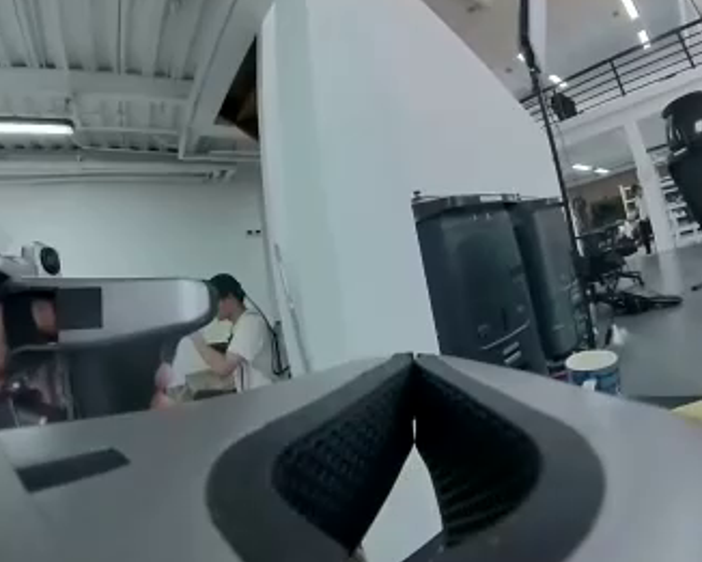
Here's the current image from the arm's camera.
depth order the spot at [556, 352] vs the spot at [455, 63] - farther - the spot at [455, 63]
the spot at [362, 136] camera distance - 0.7 meters
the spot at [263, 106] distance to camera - 1.6 meters
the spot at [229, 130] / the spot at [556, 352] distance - 3.3 meters
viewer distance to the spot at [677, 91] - 2.6 meters
